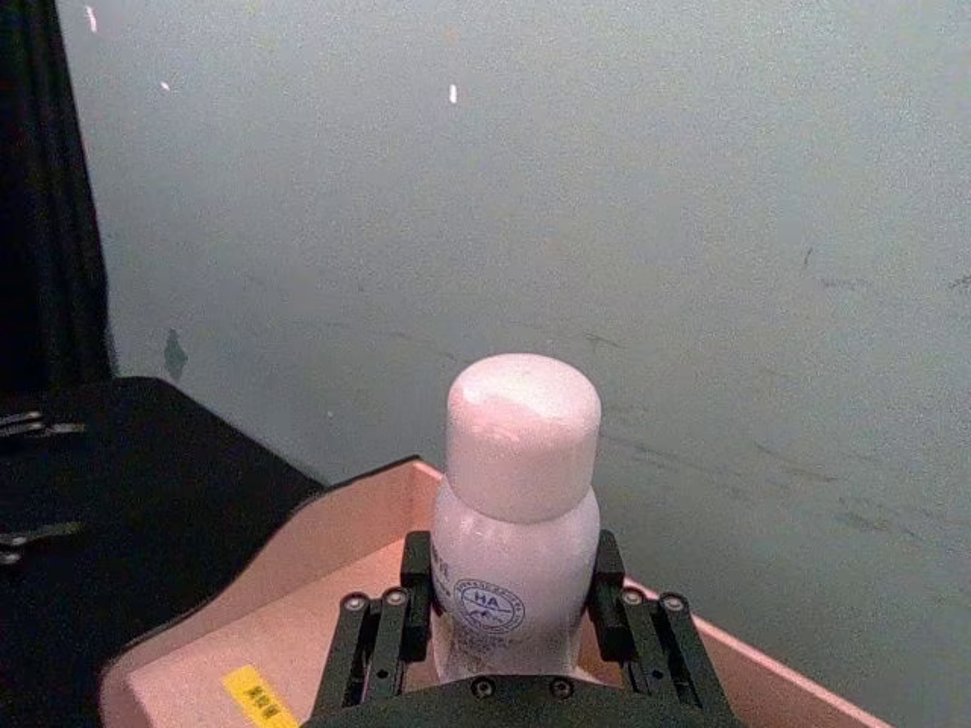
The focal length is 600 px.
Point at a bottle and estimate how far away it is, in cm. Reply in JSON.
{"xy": [518, 514], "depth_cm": 12.4}
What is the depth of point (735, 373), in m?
0.318
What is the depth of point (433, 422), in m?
0.482
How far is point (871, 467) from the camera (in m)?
0.285
